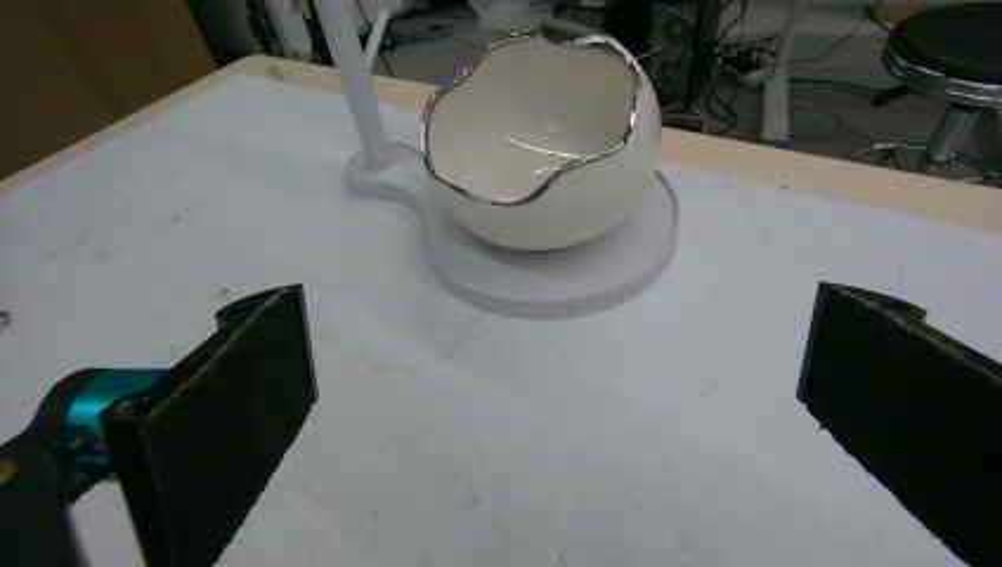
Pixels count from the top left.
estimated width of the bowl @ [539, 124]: 12 centimeters
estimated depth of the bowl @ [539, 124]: 33 centimeters
